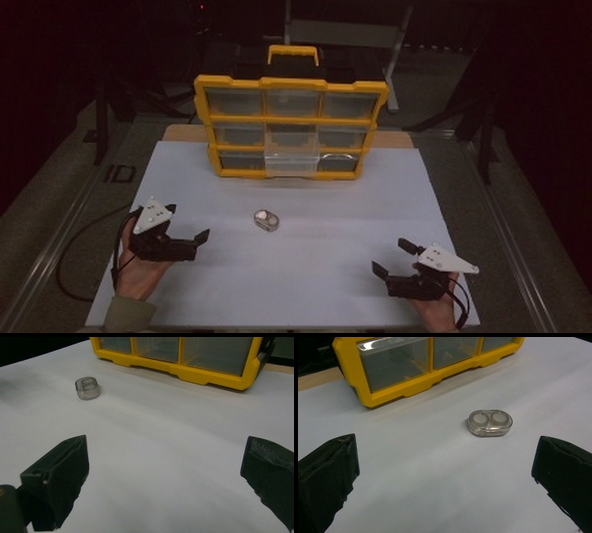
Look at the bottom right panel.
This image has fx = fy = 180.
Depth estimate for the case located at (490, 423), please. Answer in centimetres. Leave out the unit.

26.0

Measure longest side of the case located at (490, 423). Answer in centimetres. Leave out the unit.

6.5

